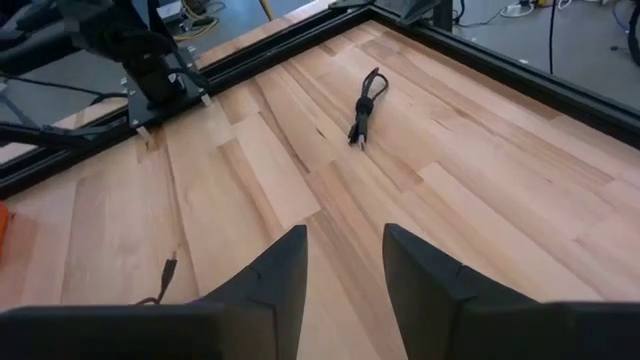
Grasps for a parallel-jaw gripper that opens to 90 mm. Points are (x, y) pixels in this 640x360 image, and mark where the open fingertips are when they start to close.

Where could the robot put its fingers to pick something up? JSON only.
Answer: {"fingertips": [[349, 108], [382, 107]]}

